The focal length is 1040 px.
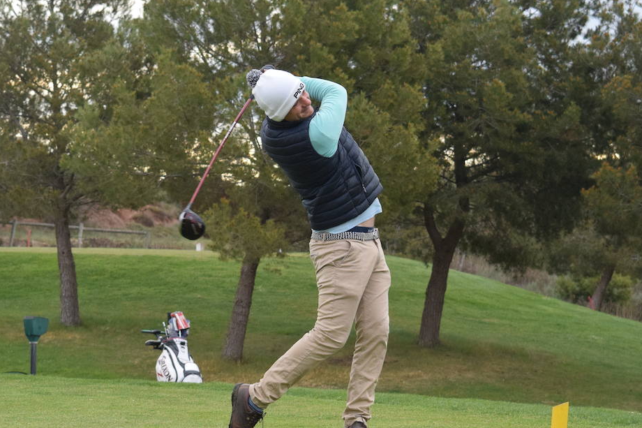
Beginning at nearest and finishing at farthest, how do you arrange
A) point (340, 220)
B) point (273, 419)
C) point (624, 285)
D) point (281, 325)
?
point (340, 220), point (273, 419), point (281, 325), point (624, 285)

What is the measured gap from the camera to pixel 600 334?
33.0 m

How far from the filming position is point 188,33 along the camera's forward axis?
21002 mm

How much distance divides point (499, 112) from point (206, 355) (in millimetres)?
8688

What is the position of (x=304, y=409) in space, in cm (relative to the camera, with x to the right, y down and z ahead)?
(-14, 161, 863)

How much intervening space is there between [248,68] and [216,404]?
12180mm

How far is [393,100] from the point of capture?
794 inches

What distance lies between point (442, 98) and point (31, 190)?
10395 millimetres

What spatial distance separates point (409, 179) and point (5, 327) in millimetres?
12583

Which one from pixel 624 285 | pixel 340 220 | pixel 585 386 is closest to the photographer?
pixel 340 220

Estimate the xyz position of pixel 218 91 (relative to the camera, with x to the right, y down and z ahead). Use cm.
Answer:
(-193, -231, 1952)

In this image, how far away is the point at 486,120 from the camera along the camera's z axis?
75.2 feet

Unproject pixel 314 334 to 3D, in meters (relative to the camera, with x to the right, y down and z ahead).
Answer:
(-0.04, 0.66, 5.68)

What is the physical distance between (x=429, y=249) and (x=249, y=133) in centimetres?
1217

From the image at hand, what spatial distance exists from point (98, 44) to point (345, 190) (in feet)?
72.4

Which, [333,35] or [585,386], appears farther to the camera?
[585,386]

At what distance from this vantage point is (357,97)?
19.1m

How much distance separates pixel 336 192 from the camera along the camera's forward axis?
18.6 feet

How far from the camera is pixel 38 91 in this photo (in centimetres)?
2589

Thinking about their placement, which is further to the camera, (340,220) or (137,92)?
(137,92)

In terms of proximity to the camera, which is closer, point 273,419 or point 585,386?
point 273,419

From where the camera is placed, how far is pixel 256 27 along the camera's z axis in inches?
810

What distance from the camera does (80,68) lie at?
24.2 metres
